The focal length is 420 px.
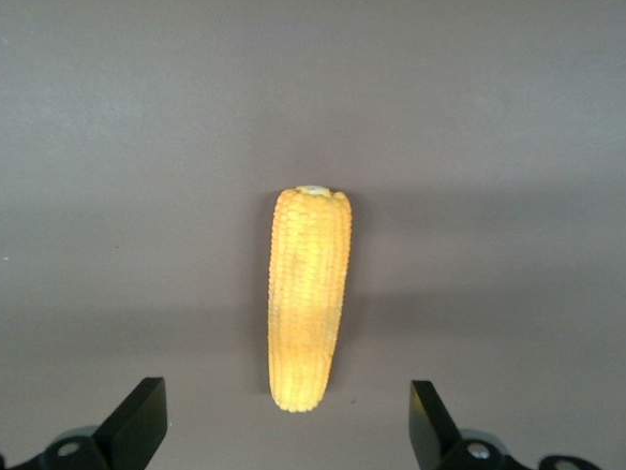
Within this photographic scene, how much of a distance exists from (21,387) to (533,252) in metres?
0.399

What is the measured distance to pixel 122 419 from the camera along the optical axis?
11.9 cm

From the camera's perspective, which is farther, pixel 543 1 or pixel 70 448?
pixel 543 1

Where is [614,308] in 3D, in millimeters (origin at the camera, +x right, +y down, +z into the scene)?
(230, 56, 309)

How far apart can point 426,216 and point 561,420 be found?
0.672ft

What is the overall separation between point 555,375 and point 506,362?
4.2cm

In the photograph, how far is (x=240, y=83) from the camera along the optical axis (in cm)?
27.6

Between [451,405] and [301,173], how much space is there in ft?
0.708

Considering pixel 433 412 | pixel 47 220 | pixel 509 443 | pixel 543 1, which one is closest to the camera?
pixel 433 412

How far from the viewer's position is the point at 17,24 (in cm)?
26.8

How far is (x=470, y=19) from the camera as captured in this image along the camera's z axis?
27.0 cm

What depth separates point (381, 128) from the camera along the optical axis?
0.283m

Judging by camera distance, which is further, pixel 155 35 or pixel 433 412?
pixel 155 35

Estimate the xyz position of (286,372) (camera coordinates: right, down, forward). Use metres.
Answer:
(-0.018, 0.092, 0.277)

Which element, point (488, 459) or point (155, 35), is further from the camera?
point (155, 35)

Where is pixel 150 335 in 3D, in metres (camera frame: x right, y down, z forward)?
(-0.121, 0.075, 0.310)

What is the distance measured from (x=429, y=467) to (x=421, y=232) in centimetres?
19.6

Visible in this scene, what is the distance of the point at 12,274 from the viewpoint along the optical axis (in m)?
0.300

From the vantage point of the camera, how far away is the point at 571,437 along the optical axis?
0.331 meters

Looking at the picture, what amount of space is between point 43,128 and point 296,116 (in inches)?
6.73

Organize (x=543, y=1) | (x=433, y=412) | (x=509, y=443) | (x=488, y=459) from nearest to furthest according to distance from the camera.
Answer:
1. (x=488, y=459)
2. (x=433, y=412)
3. (x=543, y=1)
4. (x=509, y=443)

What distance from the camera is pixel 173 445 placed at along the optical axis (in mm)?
328

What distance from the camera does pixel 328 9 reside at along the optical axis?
0.268 metres
